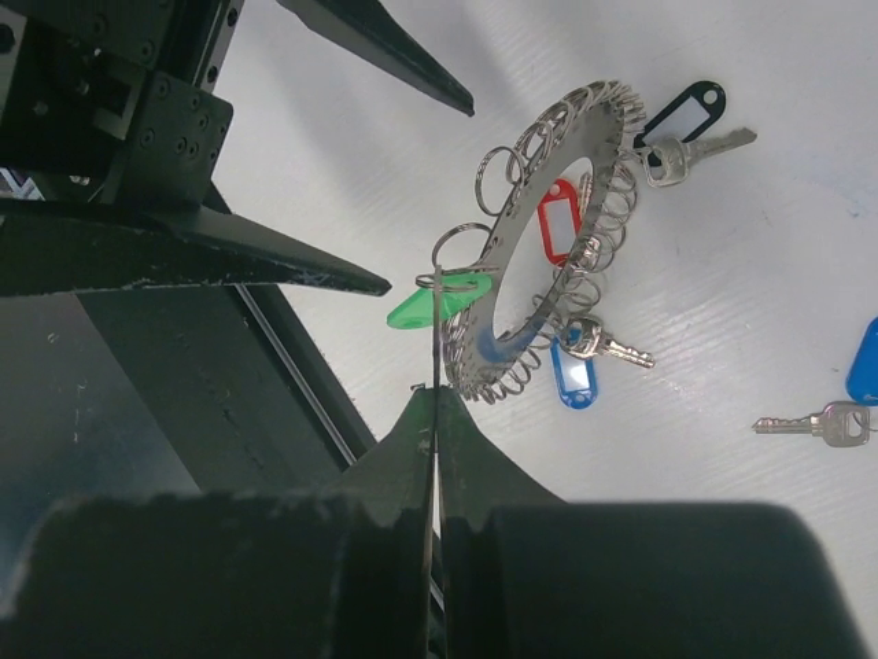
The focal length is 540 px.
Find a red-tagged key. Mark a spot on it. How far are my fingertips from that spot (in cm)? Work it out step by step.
Where the fingertips would meet: pixel (435, 400), depth ≈ 14.9 cm
Red-tagged key: pixel (559, 206), depth ≈ 29.4 cm
Ahead = object depth - fingertip depth = 29.4 - 14.9 = 14.5 cm
Right of the fingertips ≈ 6.7 cm
Down from the fingertips ≈ -8.9 cm
Straight-line distance = sqrt(ahead^2 + right^2 + down^2) = sqrt(14.5^2 + 6.7^2 + (-8.9)^2) = 18.3 cm
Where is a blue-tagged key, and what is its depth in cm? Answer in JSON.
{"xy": [574, 374], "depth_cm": 31.3}
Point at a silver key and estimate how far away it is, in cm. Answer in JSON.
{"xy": [843, 424], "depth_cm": 27.5}
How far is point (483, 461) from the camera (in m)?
0.092
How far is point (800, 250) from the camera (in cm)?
26.4
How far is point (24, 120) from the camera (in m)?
0.136
